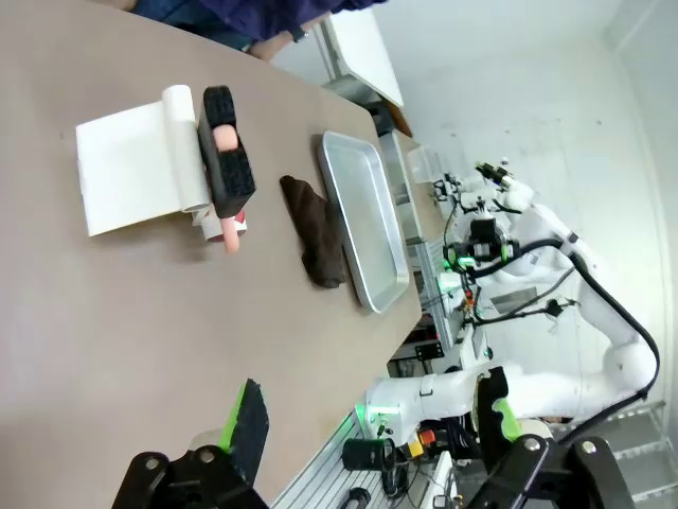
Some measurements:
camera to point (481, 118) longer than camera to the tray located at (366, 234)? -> yes
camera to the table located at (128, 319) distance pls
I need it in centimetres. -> 33 centimetres
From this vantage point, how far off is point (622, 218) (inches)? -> 81 inches
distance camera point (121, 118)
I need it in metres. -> 0.29 metres
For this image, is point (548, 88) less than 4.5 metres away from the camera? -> yes
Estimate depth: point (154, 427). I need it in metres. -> 0.31 metres
